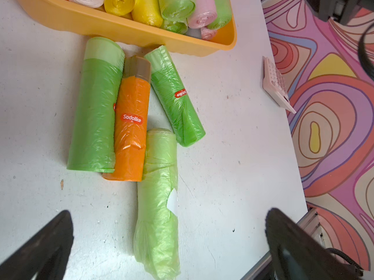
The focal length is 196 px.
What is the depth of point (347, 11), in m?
0.17
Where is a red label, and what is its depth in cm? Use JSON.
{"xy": [183, 93], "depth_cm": 29.4}
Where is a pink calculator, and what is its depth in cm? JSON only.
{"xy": [276, 85], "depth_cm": 55.8}
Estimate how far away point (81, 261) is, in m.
0.21
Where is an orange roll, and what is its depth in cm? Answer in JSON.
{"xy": [131, 121], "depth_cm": 23.2}
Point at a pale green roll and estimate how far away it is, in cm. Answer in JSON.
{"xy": [157, 205], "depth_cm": 22.6}
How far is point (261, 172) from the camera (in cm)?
46.6
